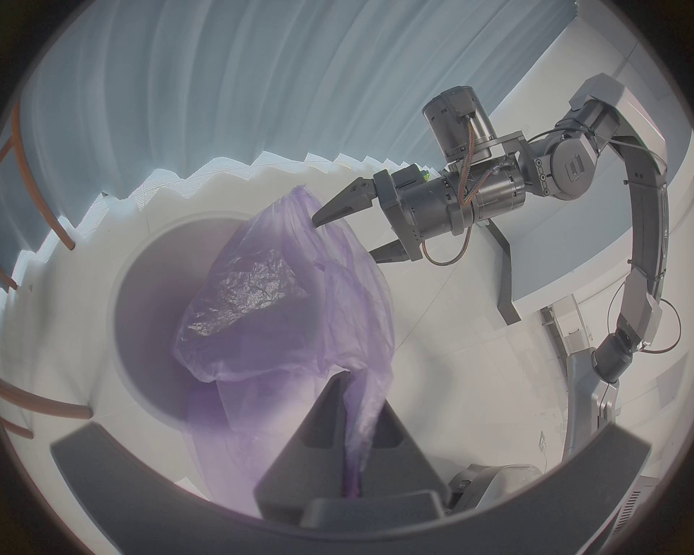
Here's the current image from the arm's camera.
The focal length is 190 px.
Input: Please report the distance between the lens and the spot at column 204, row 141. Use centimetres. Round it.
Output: 39
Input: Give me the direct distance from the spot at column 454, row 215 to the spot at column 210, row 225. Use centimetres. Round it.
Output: 27
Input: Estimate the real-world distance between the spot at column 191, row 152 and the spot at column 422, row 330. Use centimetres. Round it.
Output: 88
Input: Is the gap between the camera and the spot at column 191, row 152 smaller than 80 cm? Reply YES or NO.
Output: YES
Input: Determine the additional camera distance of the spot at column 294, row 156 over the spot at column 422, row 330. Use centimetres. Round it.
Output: 9
